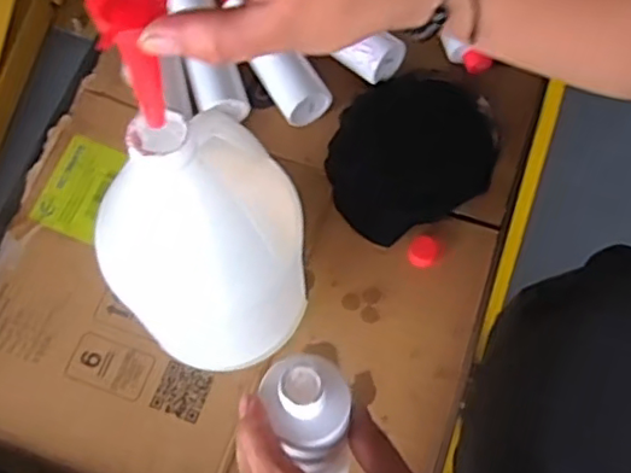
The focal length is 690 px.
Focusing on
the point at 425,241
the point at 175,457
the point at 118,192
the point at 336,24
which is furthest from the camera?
the point at 425,241

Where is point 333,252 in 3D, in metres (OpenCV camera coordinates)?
(0.017, 0.016, 0.664)

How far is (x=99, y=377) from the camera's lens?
0.617 m

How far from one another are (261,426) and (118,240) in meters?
0.170

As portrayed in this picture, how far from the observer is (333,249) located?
0.666 metres

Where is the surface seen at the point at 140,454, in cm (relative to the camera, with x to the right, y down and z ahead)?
(-15.1, 18.8, 59.4)

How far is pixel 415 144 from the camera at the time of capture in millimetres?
693

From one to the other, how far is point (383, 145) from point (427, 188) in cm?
6.2

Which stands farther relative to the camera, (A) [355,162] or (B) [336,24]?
(A) [355,162]

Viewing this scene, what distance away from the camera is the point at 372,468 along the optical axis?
0.370 meters

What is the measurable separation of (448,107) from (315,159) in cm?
14.2

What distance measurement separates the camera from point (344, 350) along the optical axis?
0.632m

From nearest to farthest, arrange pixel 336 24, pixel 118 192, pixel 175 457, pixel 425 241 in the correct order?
1. pixel 336 24
2. pixel 118 192
3. pixel 175 457
4. pixel 425 241

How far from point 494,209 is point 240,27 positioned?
0.459 m

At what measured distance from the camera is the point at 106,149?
69.0cm

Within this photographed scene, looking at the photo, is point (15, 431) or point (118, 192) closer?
point (118, 192)

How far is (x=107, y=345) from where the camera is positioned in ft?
2.067

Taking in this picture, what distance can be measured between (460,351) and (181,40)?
436 mm

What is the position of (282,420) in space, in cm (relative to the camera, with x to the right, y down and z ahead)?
(-1.7, 9.6, 35.8)

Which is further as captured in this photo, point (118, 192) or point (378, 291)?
point (378, 291)

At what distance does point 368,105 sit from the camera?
2.257 feet

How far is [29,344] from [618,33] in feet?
1.756

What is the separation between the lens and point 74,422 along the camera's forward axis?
0.600 meters
